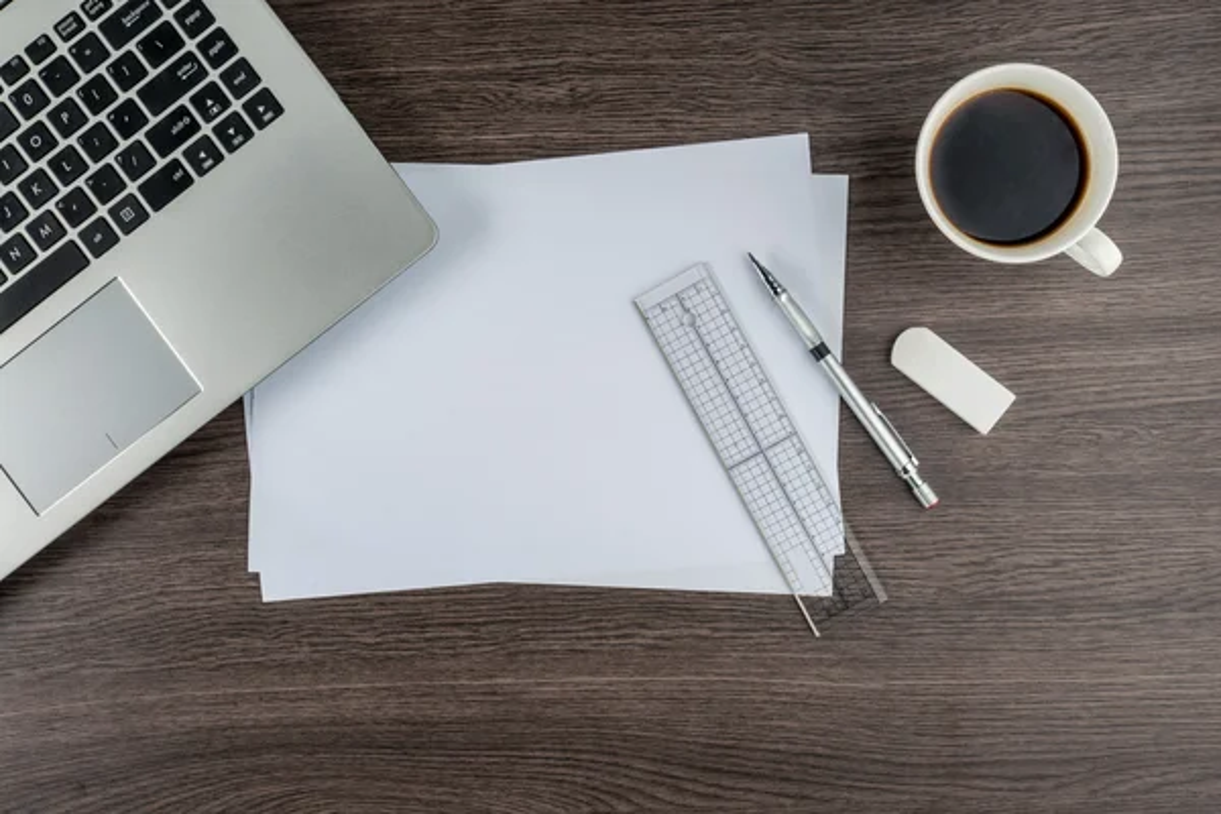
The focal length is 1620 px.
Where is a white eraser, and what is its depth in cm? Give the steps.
Pixel: (951, 379)
Opposite edges: (898, 338), (1000, 416)
Apparent size = √((1000 − 898)² + (416 − 338)²) = 128 px
True size ≈ 6.2 cm
Depth = focal length × true size ÷ apparent size = 1620 × 6.2 ÷ 128 = 78.5 cm
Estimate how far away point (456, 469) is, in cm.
81.2
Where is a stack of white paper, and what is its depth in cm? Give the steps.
Pixel: (544, 385)
Opposite edges: (251, 560), (845, 202)
Apparent size = √((845 − 251)² + (560 − 202)²) = 694 px
True size ≈ 34.5 cm
Depth = focal length × true size ÷ apparent size = 1620 × 34.5 ÷ 694 = 80.5 cm
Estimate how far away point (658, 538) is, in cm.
80.8
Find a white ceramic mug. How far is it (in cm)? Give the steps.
Pixel: (1095, 182)
Opposite edges: (971, 74), (1112, 273)
Apparent size = √((1112 − 971)² + (273 − 74)²) = 244 px
True size ≈ 11.2 cm
Depth = focal length × true size ÷ apparent size = 1620 × 11.2 ÷ 244 = 74.4 cm
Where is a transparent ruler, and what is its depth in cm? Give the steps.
Pixel: (760, 444)
Opposite edges: (670, 281), (849, 607)
Apparent size = √((849 − 670)² + (607 − 281)²) = 372 px
True size ≈ 18.3 cm
Depth = focal length × true size ÷ apparent size = 1620 × 18.3 ÷ 372 = 79.7 cm
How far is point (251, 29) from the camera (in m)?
0.738
